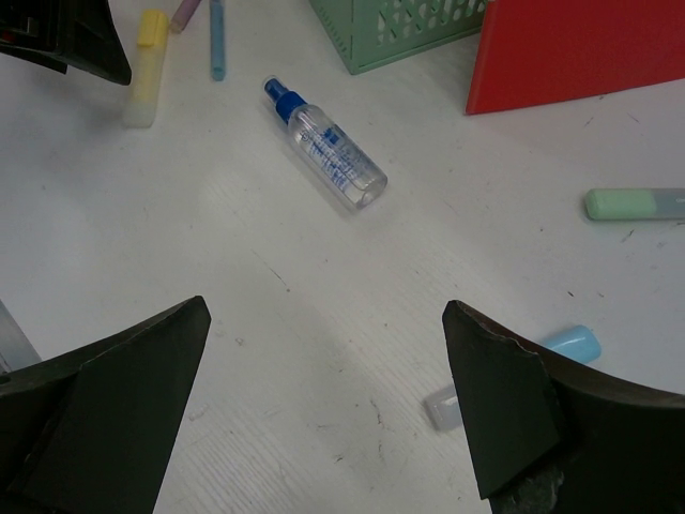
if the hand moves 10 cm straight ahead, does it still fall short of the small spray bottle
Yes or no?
Yes.
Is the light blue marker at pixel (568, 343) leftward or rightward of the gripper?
Right.
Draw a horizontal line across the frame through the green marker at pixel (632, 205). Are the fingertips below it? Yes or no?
Yes.
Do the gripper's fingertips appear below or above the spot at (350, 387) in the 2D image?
Above.
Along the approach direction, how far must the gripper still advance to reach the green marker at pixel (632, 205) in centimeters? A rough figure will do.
Approximately 14 cm.
